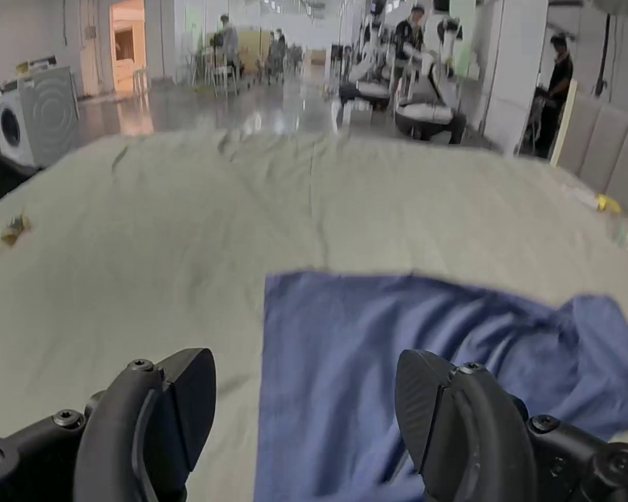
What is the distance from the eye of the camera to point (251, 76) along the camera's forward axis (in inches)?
217.61

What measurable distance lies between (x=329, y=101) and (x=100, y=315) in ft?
15.06

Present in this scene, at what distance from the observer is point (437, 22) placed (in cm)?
201.5

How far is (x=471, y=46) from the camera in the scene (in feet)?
9.08

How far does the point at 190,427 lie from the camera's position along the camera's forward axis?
8.3 cm

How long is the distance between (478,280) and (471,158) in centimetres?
68.3

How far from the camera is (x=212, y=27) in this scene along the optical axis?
5302mm

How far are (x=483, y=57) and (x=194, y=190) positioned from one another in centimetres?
397.5

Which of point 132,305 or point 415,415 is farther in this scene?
point 132,305

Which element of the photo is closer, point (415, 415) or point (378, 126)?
point (415, 415)

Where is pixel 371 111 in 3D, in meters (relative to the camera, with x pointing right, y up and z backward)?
(0.697, 1.633, -3.171)

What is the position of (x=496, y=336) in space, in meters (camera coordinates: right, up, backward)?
(0.226, -0.110, -0.314)

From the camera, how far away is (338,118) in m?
3.35

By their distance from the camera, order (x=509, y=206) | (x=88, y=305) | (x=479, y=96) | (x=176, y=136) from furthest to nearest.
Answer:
(x=479, y=96) > (x=176, y=136) > (x=509, y=206) > (x=88, y=305)

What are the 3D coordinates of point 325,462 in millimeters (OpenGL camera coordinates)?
(11, -189, -221)

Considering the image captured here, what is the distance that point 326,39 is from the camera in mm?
5624

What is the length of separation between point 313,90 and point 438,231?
17.189 ft

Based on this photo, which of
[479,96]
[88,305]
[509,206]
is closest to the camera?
[88,305]

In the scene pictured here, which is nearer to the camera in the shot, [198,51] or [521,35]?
[521,35]

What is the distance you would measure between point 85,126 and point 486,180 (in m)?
4.87

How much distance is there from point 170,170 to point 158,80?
688.0 cm

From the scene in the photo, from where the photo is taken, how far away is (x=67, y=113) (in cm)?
167.4

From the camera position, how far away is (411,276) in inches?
16.48
